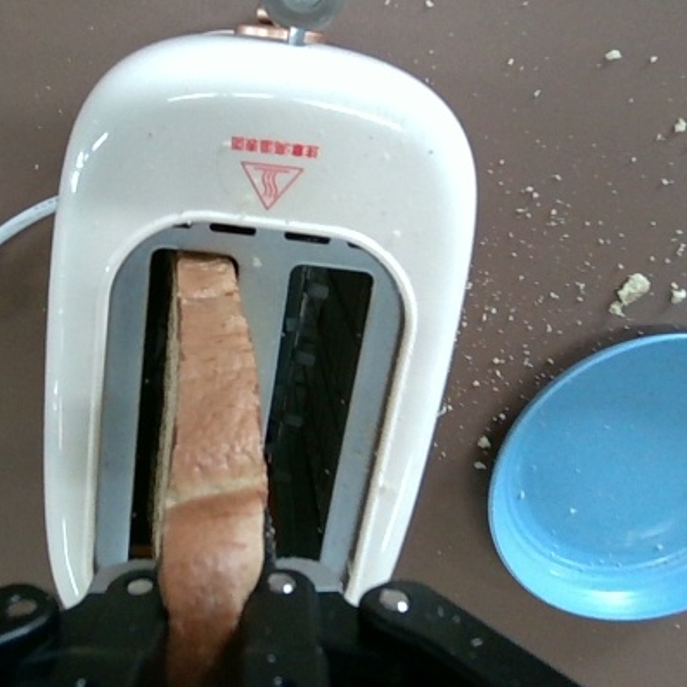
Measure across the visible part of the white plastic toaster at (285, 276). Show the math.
True size ~ 12.2 cm
Endpoints: (53, 269), (464, 283)
Apparent size = sqrt((464 - 53)**2 + (283 - 269)**2) = 411 px
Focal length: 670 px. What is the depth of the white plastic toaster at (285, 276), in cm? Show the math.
Depth = focal length * true size / apparent size = 670 * 12.2 / 411 = 19.9 cm
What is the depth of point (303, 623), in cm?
10.6
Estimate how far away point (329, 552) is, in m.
0.232
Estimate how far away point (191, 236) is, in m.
0.193
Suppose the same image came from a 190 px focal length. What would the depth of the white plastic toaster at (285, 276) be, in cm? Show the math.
Depth = focal length * true size / apparent size = 190 * 12.2 / 411 = 5.6 cm
